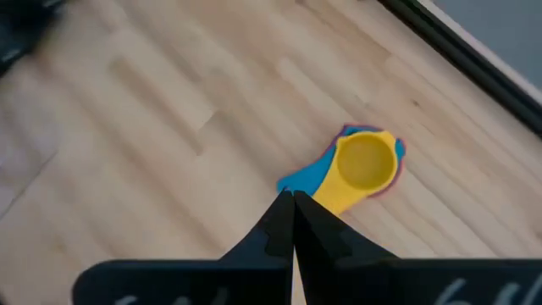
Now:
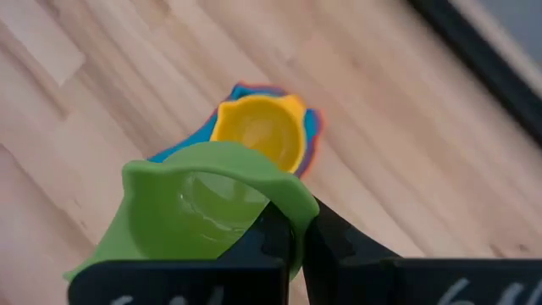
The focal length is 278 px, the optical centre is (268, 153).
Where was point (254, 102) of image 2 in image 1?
[362, 137]
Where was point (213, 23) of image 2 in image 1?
[311, 82]
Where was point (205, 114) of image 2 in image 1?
[309, 146]
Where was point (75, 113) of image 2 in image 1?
[210, 152]
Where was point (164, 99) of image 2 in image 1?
[278, 137]
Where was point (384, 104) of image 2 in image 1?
[441, 131]
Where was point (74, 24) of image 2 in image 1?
[209, 89]
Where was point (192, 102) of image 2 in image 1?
[299, 138]
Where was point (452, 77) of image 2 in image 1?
[489, 108]
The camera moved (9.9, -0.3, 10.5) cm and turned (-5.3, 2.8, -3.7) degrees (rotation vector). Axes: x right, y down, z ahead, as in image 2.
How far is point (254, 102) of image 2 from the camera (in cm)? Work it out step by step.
Match in image 1: (362, 137)
Lens distortion: small
Without the rotation = (362, 137) rotated by (5.3, -2.8, 3.7) degrees = (349, 117)
Disparity in x = 349 − 254 = 95 px
Pixels from centre = 349 − 268 = 81 px
Depth = (focal length × move right − pixels from centre × move ahead) / disparity = (278 × 9.9 − 81 × 10.5) / 95 = (2752.2 − 850.5) / 95 = 1901.7 / 95 = 20.0 cm
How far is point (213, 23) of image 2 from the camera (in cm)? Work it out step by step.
Match in image 1: (311, 82)
Lens distortion: small
Without the rotation = (311, 82) rotated by (5.3, -2.8, 3.7) degrees = (304, 57)
Disparity in x = 304 − 213 = 91 px
Pixels from centre = 304 − 268 = 36 px
Depth = (focal length × move right − pixels from centre × move ahead) / disparity = (278 × 9.9 − 36 × 10.5) / 91 = (2752.2 − 378) / 91 = 2374.2 / 91 = 26.1 cm
